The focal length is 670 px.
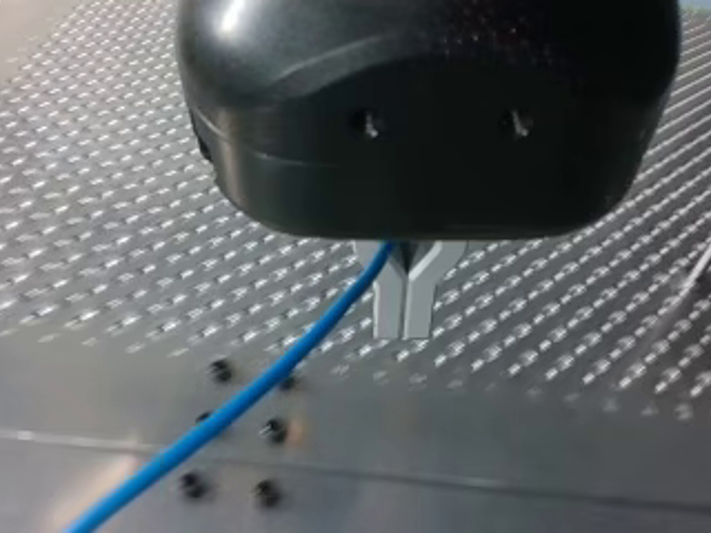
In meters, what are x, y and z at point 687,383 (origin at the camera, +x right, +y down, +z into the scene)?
(0.179, 0.063, 0.363)

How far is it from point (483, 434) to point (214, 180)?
23.6 centimetres

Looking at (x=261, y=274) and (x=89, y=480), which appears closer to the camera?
(x=89, y=480)

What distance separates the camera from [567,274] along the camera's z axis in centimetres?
41.9

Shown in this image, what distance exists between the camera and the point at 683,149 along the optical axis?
0.568 m

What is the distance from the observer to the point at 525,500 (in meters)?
0.294

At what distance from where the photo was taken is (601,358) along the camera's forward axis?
36.8cm

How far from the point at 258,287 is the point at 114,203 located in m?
0.110

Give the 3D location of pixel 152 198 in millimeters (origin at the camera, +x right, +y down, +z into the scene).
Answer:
(-124, -41, 415)

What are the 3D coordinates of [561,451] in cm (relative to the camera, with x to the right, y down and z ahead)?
(9.7, 8.7, 31.6)

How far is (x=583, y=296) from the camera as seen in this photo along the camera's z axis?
40.5 cm

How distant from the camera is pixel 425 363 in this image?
0.346 metres

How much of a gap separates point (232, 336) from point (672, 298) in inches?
10.57

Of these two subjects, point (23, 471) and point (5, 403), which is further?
point (5, 403)

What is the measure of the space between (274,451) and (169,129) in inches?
10.67

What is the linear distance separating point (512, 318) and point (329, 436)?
135mm

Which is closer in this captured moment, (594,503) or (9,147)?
(594,503)

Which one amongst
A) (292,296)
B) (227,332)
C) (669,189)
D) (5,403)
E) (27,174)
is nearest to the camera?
(5,403)

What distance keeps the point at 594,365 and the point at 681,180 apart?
23.8 cm

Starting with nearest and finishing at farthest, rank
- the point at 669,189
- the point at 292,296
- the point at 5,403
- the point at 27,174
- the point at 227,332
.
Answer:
the point at 5,403 < the point at 227,332 < the point at 292,296 < the point at 27,174 < the point at 669,189

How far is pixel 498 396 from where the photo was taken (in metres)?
0.337

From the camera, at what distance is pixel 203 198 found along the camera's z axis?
1.386ft

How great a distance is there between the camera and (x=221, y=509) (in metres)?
0.269
